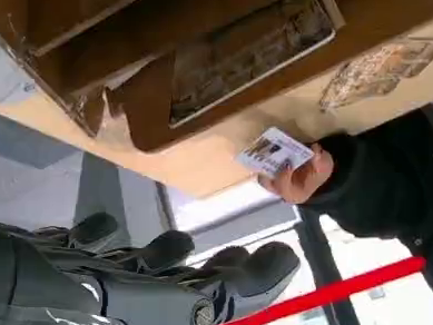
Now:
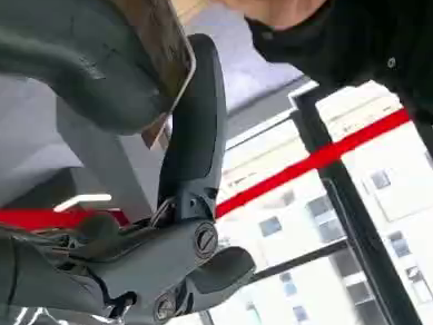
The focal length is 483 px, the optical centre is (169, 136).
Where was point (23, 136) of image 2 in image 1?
[29, 215]
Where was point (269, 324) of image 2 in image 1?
out of view
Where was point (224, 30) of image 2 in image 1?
hidden
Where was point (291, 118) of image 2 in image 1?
[293, 225]
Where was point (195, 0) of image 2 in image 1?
[240, 173]
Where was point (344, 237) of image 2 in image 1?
out of view
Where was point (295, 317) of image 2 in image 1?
out of view
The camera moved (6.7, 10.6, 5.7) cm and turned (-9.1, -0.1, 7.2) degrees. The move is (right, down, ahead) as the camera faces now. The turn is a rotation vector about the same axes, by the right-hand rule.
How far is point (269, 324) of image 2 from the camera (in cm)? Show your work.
In image 1: out of view, so can't triangulate
Depth ≈ 362.1 cm
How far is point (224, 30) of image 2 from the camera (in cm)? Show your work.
In image 1: hidden, so can't triangulate
Depth ≈ 234.0 cm
